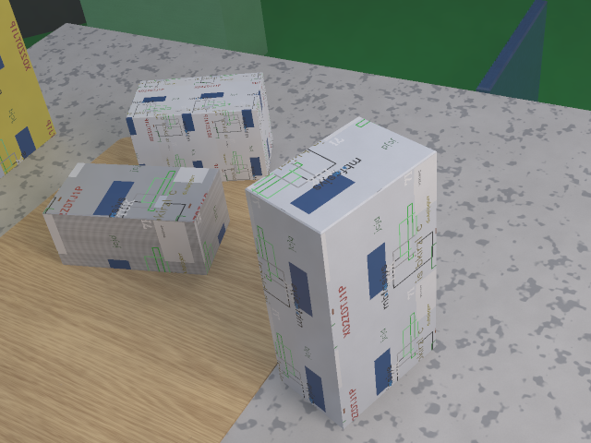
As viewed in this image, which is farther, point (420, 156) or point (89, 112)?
point (89, 112)

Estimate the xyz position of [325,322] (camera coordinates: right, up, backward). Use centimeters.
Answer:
(1.7, -5.8, -45.9)

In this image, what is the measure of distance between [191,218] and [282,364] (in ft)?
0.46

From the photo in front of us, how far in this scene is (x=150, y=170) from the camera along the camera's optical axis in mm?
665

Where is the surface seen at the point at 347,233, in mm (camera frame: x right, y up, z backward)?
(28, -7, -428)

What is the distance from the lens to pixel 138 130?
0.71m

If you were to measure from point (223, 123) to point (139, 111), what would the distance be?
7.5 centimetres

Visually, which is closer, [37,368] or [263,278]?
[263,278]

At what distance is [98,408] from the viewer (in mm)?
552

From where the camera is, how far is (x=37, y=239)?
0.70 meters

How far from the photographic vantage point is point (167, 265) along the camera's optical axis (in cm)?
64.5

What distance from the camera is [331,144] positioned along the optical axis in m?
0.47

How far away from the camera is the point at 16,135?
2.591 feet

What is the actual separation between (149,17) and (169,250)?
209.9 centimetres

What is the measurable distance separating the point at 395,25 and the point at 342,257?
2.46 metres

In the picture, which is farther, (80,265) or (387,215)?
(80,265)

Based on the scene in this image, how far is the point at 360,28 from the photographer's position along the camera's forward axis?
2.79 metres
